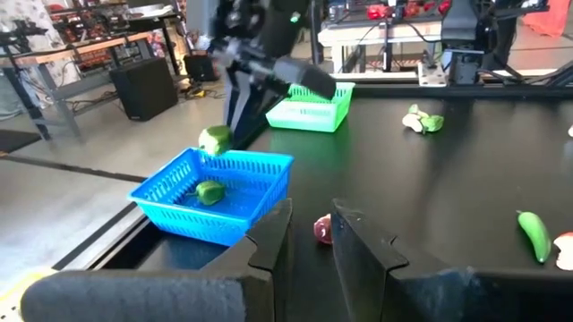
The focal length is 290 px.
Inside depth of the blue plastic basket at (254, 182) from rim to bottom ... 51 mm
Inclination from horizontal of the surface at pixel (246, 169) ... 78 degrees
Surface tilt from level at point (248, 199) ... 1 degree
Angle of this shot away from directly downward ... 58 degrees
